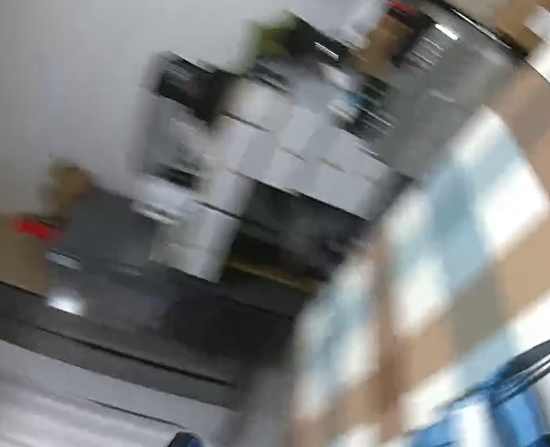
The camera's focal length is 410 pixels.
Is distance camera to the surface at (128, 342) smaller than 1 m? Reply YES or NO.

NO

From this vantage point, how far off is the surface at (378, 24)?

About 115.0 cm.

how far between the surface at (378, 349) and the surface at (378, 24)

Best guess: 107.2 cm.

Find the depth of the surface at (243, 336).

Its depth is about 213.2 cm.

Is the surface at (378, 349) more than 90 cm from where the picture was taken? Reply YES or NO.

NO

